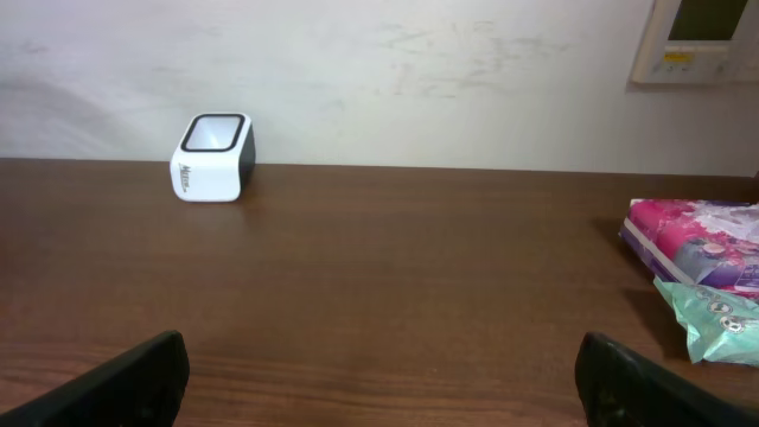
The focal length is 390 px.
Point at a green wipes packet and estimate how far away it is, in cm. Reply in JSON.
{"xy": [718, 316], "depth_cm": 28.3}
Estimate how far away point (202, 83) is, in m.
0.60
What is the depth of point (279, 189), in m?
0.56
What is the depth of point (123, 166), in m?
0.63
